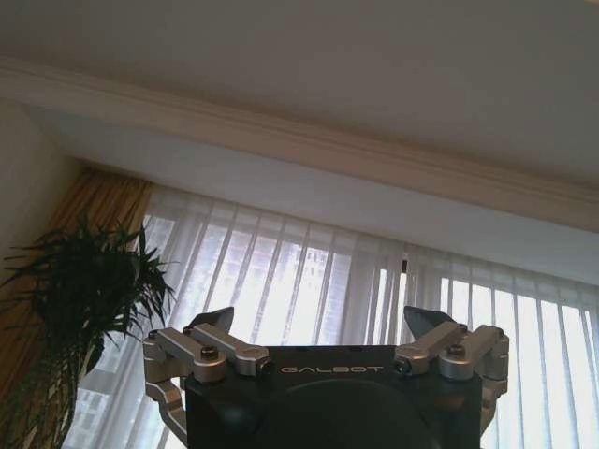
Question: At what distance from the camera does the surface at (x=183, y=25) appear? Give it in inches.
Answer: 62.7 in

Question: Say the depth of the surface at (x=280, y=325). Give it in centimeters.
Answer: 249.8 cm

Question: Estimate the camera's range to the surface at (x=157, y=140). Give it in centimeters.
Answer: 207.3 cm

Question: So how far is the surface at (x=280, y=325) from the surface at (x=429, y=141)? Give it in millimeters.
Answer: 1488 mm

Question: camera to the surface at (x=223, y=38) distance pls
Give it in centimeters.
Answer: 161.6 cm

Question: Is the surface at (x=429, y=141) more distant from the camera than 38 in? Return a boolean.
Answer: true

